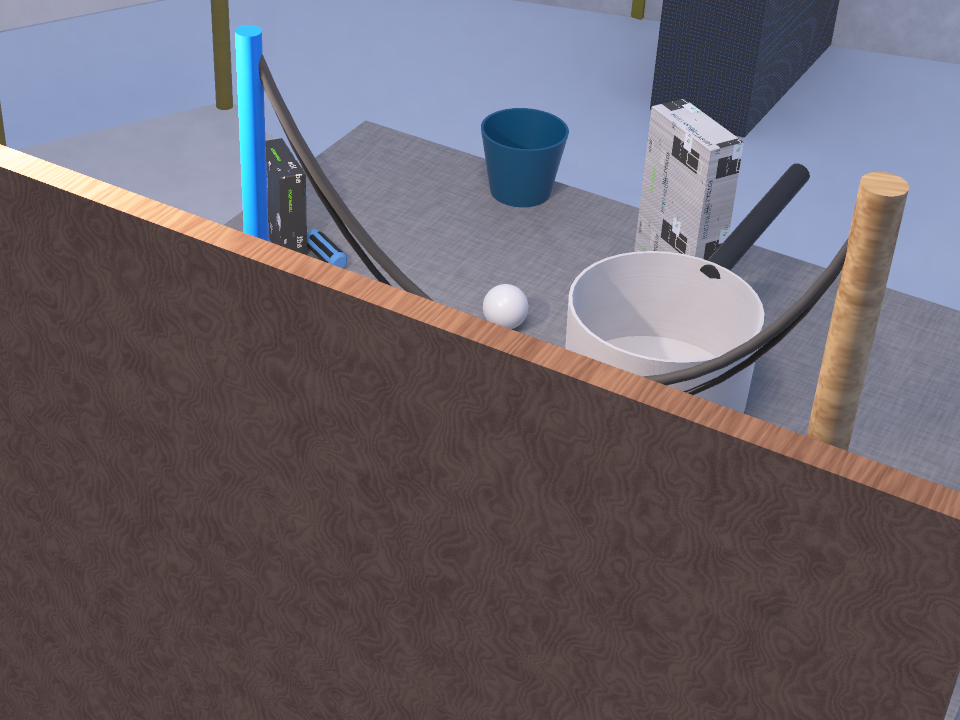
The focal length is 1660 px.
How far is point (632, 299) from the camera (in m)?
1.535
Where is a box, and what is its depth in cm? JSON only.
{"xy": [687, 182], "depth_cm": 156.9}
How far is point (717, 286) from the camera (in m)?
1.504
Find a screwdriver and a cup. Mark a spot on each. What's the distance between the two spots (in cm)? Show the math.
Screwdriver: at (325, 248), depth ≈ 162.6 cm
Cup: at (523, 167), depth ≈ 170.5 cm
Difference across the image ≈ 21.5 cm
Depth difference = 170.5 − 162.6 = 7.9 cm
Distance = √(difference across the image² + depth difference²) = √(21.5² + 7.9²) = 22.9 cm
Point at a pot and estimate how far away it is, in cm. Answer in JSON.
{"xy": [677, 305], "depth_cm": 153.7}
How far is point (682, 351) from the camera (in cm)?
154.3
